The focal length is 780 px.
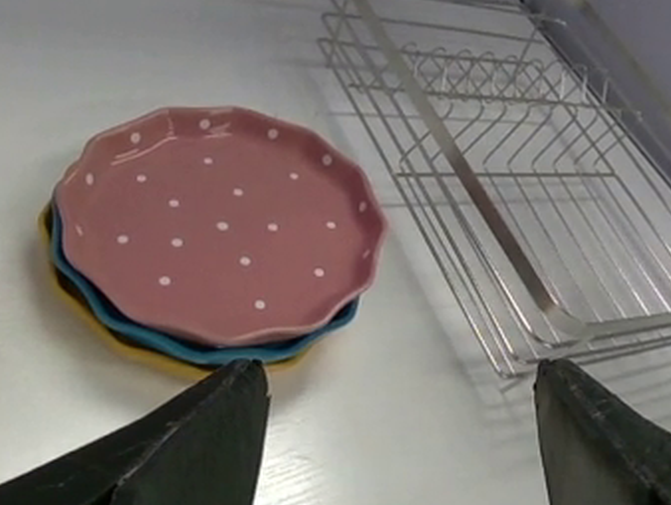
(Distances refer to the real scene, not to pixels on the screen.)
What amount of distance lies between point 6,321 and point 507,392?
0.328m

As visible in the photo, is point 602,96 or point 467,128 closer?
point 467,128

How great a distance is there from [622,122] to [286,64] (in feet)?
1.440

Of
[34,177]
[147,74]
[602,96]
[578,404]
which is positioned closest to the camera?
[578,404]

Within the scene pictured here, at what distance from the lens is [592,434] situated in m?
0.098

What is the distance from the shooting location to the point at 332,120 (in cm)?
69.1

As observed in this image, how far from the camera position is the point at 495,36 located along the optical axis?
0.919 metres

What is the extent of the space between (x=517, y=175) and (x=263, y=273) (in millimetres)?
359

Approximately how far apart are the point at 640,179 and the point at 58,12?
59.9 cm

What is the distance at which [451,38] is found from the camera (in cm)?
87.7

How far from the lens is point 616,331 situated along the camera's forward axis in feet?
1.677

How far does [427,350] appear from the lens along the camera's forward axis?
1.806ft

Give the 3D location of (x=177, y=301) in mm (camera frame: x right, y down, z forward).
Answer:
(-88, 28, 451)

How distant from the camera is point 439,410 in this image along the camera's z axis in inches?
20.37

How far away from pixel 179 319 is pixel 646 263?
49.0 cm

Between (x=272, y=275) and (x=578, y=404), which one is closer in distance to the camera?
(x=578, y=404)

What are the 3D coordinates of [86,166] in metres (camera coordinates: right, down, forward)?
(-0.149, -0.052, 0.494)

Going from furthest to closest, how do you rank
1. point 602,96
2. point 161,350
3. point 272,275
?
1. point 602,96
2. point 272,275
3. point 161,350

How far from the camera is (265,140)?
1.819 ft

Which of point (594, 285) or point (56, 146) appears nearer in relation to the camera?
point (56, 146)

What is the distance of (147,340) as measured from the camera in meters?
0.436

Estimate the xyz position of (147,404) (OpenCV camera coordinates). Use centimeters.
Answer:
(-10.4, 8.5, 44.5)

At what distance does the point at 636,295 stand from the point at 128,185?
1.495ft
